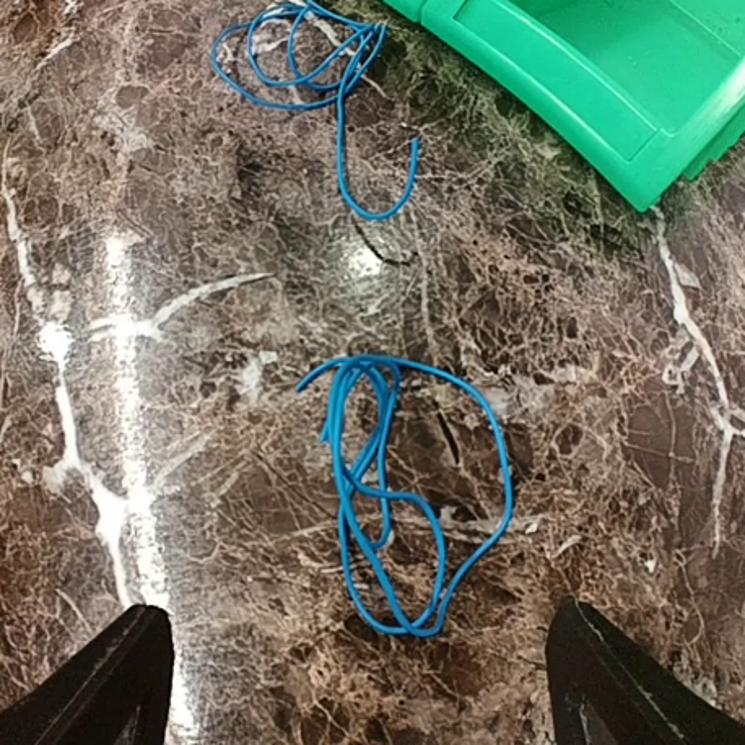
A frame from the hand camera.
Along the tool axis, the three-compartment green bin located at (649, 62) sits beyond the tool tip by 20.5cm.
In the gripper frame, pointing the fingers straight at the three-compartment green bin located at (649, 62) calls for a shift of 14.4cm to the right and 12.2cm up.
